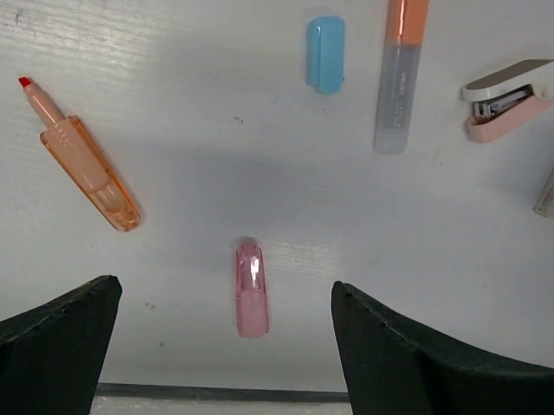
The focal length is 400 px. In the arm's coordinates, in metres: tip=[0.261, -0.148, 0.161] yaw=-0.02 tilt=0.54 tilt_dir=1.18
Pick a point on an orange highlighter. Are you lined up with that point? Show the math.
Orange highlighter: pixel (68, 140)
Spot straight below the gripper: (188, 190)
Error right in the picture ≈ -0.076 m
Error up in the picture ≈ 0.038 m
Picture right, in the arm's axes = (cos(yaw), sin(yaw)) = (cos(-0.02), sin(-0.02)) = (1.000, -0.020)
Picture up, in the arm's axes = (-sin(yaw), cos(yaw)) = (0.020, 1.000)
Move = error right * picture right + error up * picture up = -0.076 * (1.000, -0.020) + 0.038 * (0.020, 1.000) = (-0.075, 0.040) m
Goal = tip + move = (0.261, -0.148) + (-0.075, 0.040) = (0.186, -0.108) m
Length of the move = sqrt((-0.075)^2 + 0.040^2) = 0.085 m
Lined up (within 0.02 m)? 0.085 >= 0.02, so no
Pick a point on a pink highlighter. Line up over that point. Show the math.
Pink highlighter: pixel (253, 320)
Spot straight below the gripper: (188, 190)
Error right in the picture ≈ 0.047 m
Error up in the picture ≈ -0.110 m
Picture right, in the arm's axes = (cos(yaw), sin(yaw)) = (cos(-0.02), sin(-0.02)) = (1.000, -0.020)
Picture up, in the arm's axes = (-sin(yaw), cos(yaw)) = (0.020, 1.000)
Move = error right * picture right + error up * picture up = 0.047 * (1.000, -0.020) + (-0.110) * (0.020, 1.000) = (0.045, -0.111) m
Goal = tip + move = (0.261, -0.148) + (0.045, -0.111) = (0.306, -0.259) m
Length of the move = sqrt(0.045^2 + (-0.111)^2) = 0.120 m
Lined up before the move (within 0.02 m)? 0.120 >= 0.02, so no
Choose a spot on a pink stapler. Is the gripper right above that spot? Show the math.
Pink stapler: pixel (514, 94)
Spot straight below the gripper: (188, 190)
Error right in the picture ≈ 0.230 m
Error up in the picture ≈ 0.067 m
Picture right, in the arm's axes = (cos(yaw), sin(yaw)) = (cos(-0.02), sin(-0.02)) = (1.000, -0.020)
Picture up, in the arm's axes = (-sin(yaw), cos(yaw)) = (0.020, 1.000)
Move = error right * picture right + error up * picture up = 0.230 * (1.000, -0.020) + 0.067 * (0.020, 1.000) = (0.231, 0.062) m
Goal = tip + move = (0.261, -0.148) + (0.231, 0.062) = (0.492, -0.086) m
Length of the move = sqrt(0.231^2 + 0.062^2) = 0.239 m
Lined up (within 0.02 m)? 0.239 >= 0.02, so no
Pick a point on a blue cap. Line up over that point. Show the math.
Blue cap: pixel (326, 30)
Spot straight below the gripper: (188, 190)
Error right in the picture ≈ 0.089 m
Error up in the picture ≈ 0.104 m
Picture right, in the arm's axes = (cos(yaw), sin(yaw)) = (cos(-0.02), sin(-0.02)) = (1.000, -0.020)
Picture up, in the arm's axes = (-sin(yaw), cos(yaw)) = (0.020, 1.000)
Move = error right * picture right + error up * picture up = 0.089 * (1.000, -0.020) + 0.104 * (0.020, 1.000) = (0.091, 0.102) m
Goal = tip + move = (0.261, -0.148) + (0.091, 0.102) = (0.352, -0.046) m
Length of the move = sqrt(0.091^2 + 0.102^2) = 0.137 m
Lined up before the move (within 0.02 m)? 0.137 >= 0.02, so no
